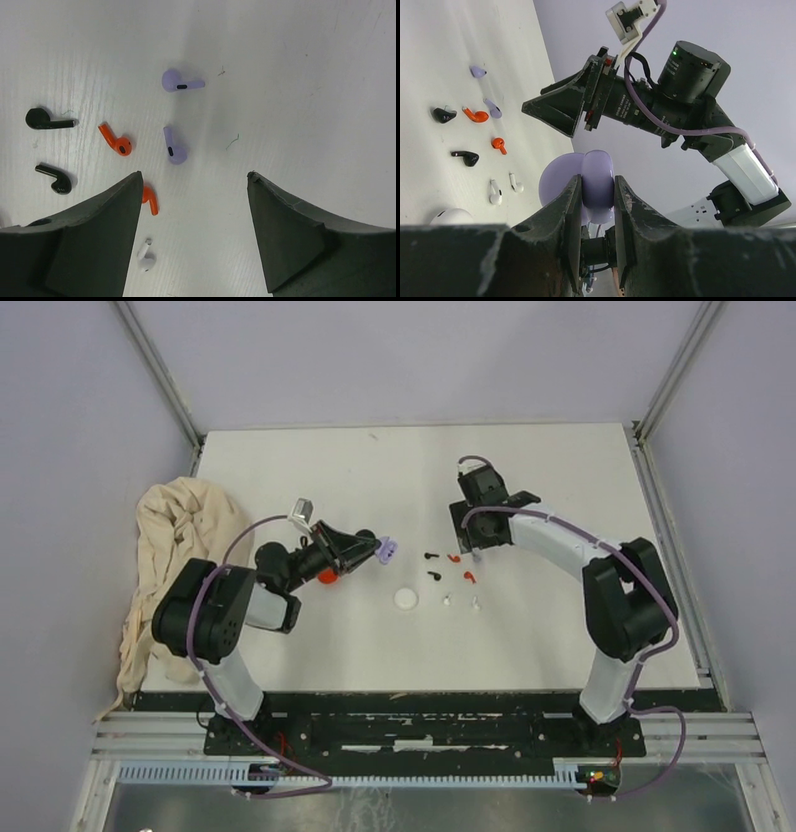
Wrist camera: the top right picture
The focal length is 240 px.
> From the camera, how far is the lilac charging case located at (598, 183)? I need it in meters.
around 0.139 metres
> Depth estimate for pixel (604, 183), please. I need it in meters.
around 0.139 metres
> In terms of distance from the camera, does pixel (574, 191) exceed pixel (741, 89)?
no
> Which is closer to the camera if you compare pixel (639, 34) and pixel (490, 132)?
pixel (639, 34)
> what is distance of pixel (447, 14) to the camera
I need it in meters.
around 0.291 metres
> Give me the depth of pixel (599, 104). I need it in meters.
around 0.298 metres
